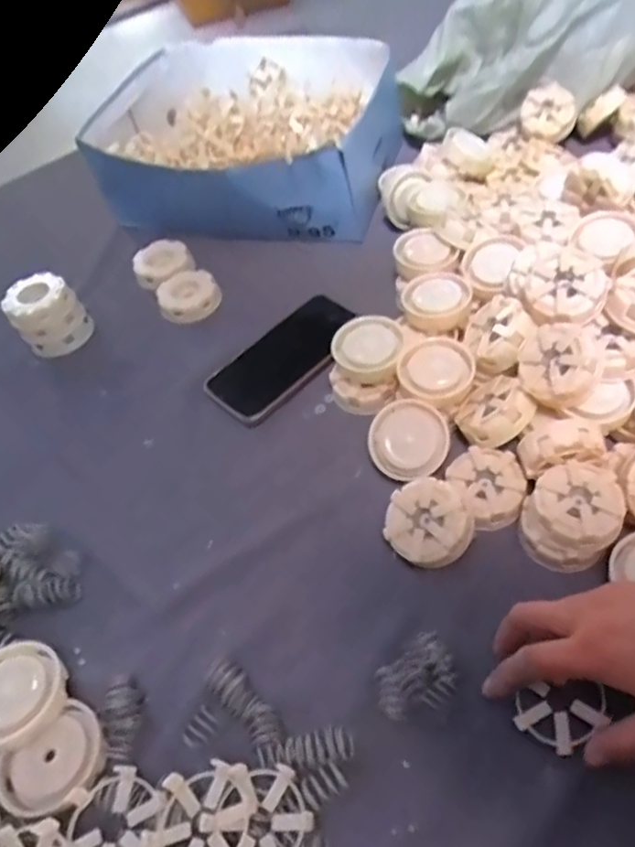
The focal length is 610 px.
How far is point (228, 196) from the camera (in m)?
0.711
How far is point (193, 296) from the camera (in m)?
0.676
